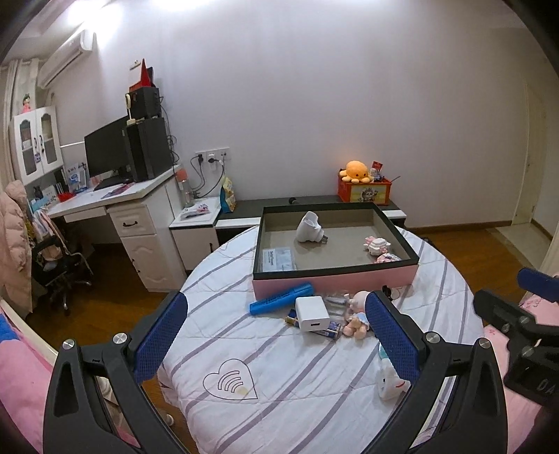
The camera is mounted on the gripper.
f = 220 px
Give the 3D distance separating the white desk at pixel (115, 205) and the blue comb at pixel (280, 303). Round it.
114 centimetres.
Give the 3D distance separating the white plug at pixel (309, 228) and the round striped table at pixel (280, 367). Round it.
28 centimetres.
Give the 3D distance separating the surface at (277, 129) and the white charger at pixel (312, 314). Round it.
128 centimetres.
